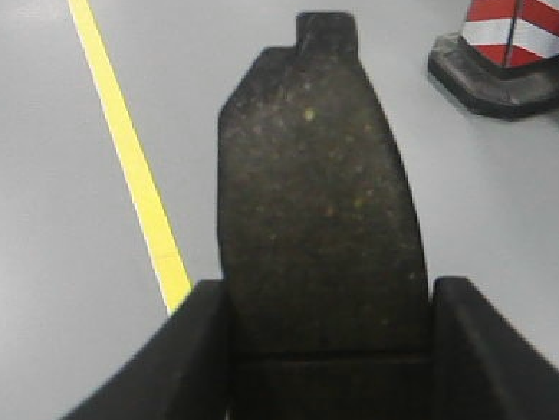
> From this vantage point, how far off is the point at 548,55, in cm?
178.8 centimeters
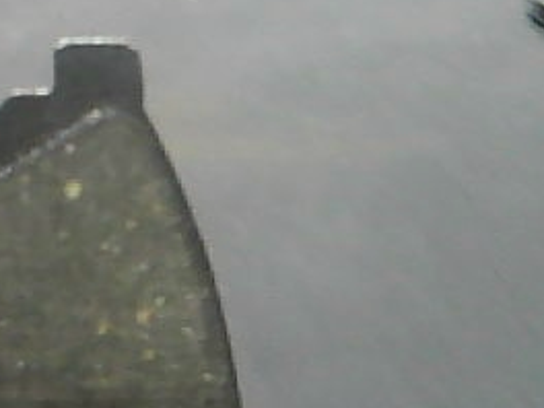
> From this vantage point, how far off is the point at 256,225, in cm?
49.1 centimeters
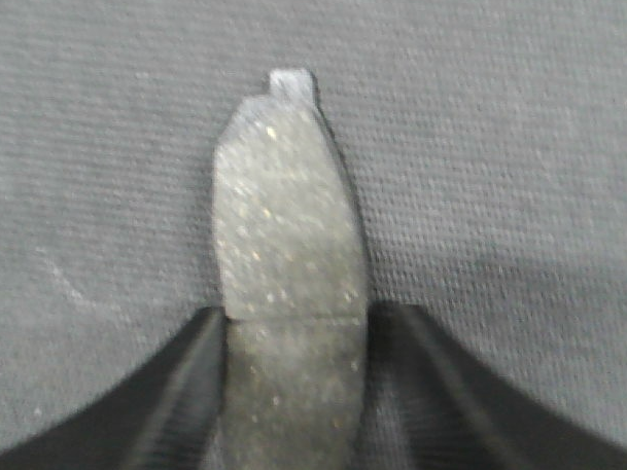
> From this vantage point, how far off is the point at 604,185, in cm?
12.6 centimeters
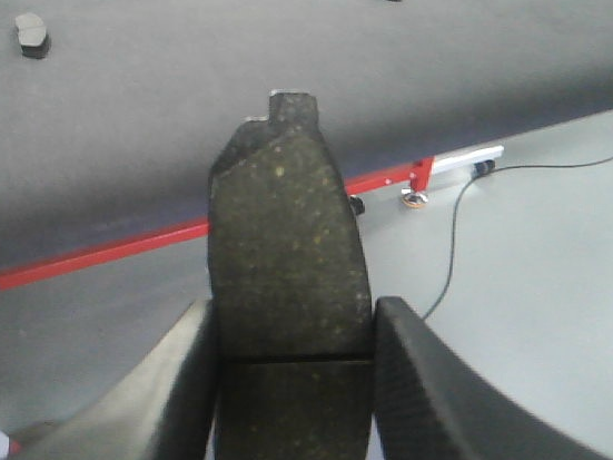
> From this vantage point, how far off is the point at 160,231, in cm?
48.7 centimeters
